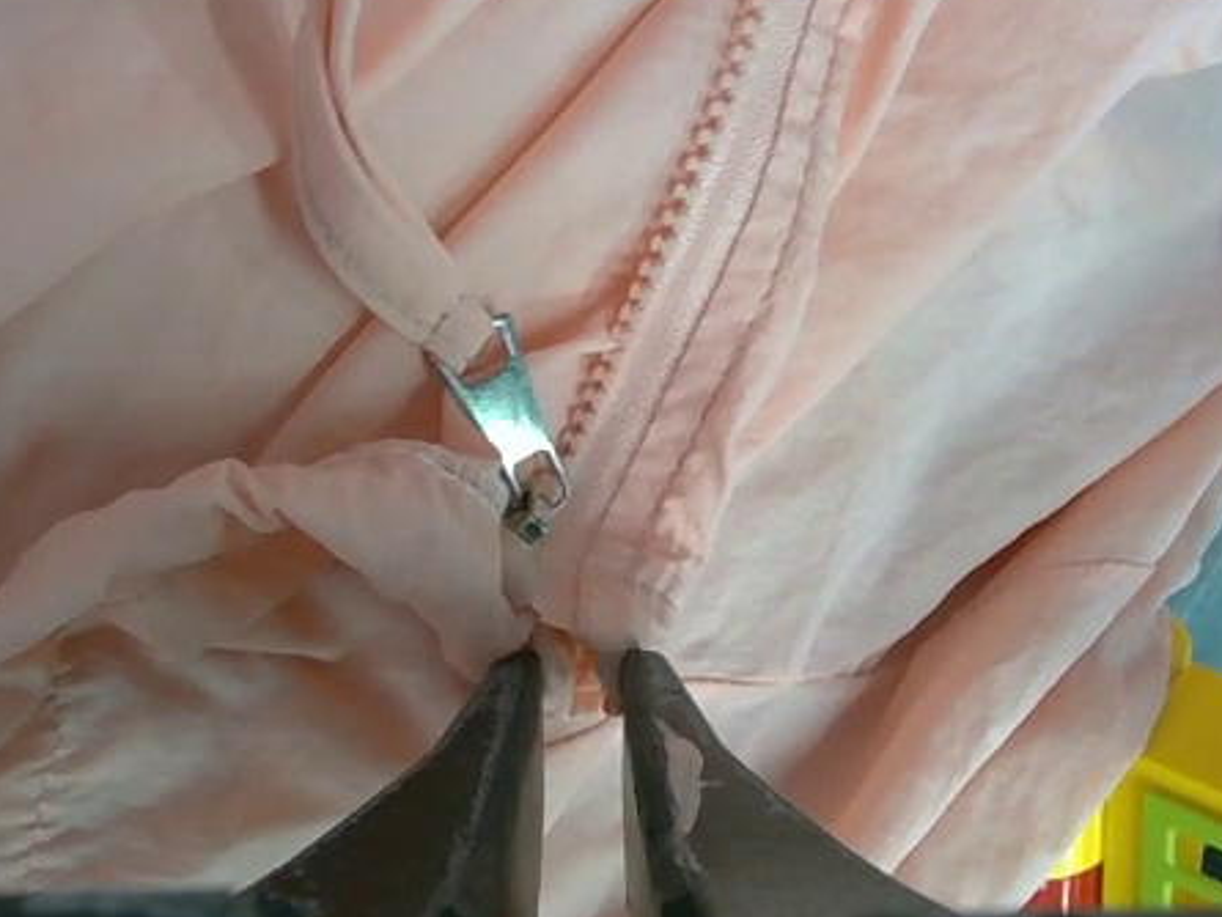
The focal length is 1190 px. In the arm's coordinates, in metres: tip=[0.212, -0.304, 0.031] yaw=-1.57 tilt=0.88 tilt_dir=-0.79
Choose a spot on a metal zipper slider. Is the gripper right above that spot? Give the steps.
Metal zipper slider: at (492, 391)
Where the gripper would land: (490, 638)
Error right in the image ≈ -0.003 m
Error up in the image ≈ 0.036 m
Image right, in the arm's axes = (cos(yaw), sin(yaw)) = (cos(-1.57), sin(-1.57)) = (0.001, -1.000)
Image up, in the arm's axes = (-sin(yaw), cos(yaw)) = (1.000, 0.001)
Move = error right × image right + error up × image up = -0.003 × (0.001, -1.000) + 0.036 × (1.000, 0.001) = (0.036, 0.003) m
Target = tip + move = (0.212, -0.304) + (0.036, 0.003) = (0.248, -0.301) m
Length of the move = √(0.036² + 0.003²) = 0.036 m
Lined up (within 0.02 m)? 0.036 ≥ 0.02, so no
